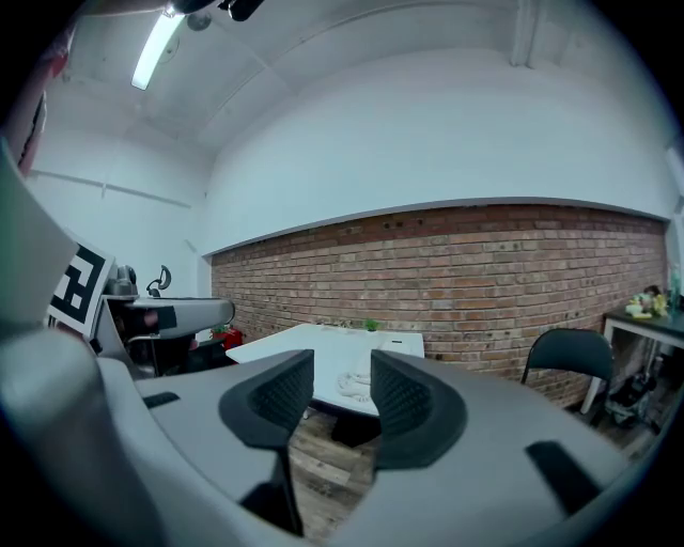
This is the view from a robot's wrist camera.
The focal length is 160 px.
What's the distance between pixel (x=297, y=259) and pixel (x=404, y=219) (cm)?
I get 78.3 cm.
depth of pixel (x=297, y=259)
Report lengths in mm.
Roughly 1180 mm.
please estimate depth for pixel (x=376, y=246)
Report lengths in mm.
Maybe 929 mm.
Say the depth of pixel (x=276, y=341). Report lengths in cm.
About 75.9 cm.
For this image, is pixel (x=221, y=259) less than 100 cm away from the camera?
no
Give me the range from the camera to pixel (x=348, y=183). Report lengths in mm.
Pixel (x=348, y=183) sits about 871 mm away.
